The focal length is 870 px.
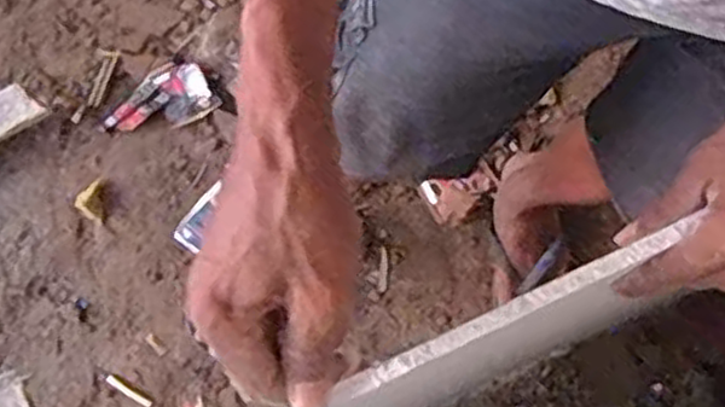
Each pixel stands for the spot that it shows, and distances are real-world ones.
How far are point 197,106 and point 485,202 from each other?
0.449m

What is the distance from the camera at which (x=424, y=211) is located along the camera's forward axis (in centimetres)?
128.7

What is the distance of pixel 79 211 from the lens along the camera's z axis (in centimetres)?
125.1

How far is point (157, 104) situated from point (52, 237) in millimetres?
250

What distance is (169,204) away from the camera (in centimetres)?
126.4

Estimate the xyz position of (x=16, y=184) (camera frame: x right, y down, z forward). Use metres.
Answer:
(-0.506, -0.028, 1.260)

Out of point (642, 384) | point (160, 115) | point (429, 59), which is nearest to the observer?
point (429, 59)

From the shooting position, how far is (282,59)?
0.347m

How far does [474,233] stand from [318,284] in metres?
0.903

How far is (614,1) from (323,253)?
264 mm

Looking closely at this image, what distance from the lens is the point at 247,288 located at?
350 millimetres

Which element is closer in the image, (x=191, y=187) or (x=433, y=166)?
(x=433, y=166)

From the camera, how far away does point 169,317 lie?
47.68 inches

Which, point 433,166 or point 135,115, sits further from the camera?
point 135,115

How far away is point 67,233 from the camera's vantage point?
1.250 metres

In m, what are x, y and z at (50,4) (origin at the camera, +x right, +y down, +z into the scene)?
(-0.484, -0.309, 1.347)

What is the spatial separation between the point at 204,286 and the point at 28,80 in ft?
3.500

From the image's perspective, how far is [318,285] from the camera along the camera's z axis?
344 mm

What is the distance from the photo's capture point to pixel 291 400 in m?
0.383

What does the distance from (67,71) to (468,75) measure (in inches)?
33.64

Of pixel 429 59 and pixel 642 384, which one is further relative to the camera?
pixel 642 384

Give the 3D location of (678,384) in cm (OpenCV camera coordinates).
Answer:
(42.3, 24.3, 117.2)

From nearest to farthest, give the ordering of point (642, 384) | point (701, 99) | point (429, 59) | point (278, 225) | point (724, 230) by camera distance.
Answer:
1. point (278, 225)
2. point (724, 230)
3. point (429, 59)
4. point (701, 99)
5. point (642, 384)
